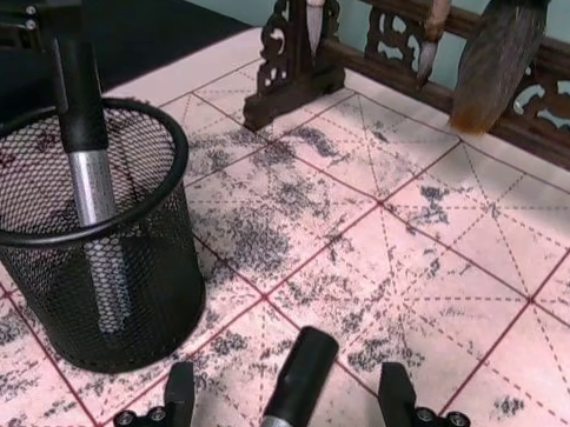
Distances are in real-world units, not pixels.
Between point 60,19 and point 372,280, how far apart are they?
0.223 m

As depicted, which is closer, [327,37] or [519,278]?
[519,278]

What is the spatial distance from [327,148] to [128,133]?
16.5 centimetres

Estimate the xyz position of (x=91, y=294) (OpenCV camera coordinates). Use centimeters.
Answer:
(-7.5, 3.2, 17.6)

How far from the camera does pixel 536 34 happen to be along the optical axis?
21.6cm

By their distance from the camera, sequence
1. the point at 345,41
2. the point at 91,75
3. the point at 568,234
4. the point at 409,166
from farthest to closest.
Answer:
the point at 345,41 > the point at 409,166 > the point at 568,234 > the point at 91,75

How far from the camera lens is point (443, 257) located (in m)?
0.270

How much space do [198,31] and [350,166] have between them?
261mm

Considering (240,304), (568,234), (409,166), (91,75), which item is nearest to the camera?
(91,75)

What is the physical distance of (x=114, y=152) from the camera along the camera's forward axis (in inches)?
8.90

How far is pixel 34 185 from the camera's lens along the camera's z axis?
0.710ft

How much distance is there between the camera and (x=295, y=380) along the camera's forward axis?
198 millimetres

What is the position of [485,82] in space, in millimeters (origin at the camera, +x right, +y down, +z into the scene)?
(98, -64, 231)

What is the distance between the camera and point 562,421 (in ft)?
0.669

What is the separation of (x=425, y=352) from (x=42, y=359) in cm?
18.8

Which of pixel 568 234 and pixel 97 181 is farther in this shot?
pixel 568 234

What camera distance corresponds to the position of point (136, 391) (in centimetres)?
21.0

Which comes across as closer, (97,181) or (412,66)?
(97,181)

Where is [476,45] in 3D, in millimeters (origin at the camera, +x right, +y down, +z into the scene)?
(91, -80, 226)

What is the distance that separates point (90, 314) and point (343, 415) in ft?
0.388

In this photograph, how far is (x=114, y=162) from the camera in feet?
0.756

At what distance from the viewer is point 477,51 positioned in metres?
0.226

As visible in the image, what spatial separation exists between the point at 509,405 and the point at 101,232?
0.190 metres
